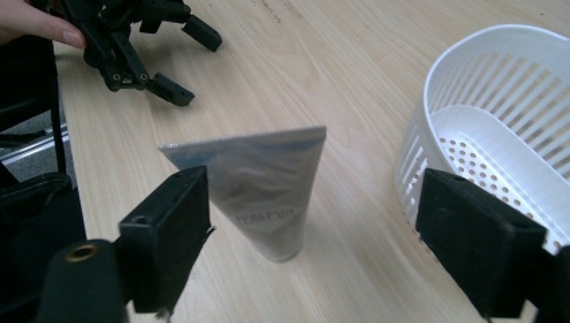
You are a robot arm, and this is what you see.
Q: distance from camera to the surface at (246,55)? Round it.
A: ~0.33m
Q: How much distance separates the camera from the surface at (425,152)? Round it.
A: ~0.16m
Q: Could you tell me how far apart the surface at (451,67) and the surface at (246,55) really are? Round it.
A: ~0.22m
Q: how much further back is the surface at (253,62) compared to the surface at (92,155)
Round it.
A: ~0.04m
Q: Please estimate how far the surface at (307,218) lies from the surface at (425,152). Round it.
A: ~0.11m
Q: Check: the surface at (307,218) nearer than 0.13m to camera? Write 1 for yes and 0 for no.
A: 0
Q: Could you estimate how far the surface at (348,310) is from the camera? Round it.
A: ~0.20m
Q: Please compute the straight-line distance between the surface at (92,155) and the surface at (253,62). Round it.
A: ~0.19m
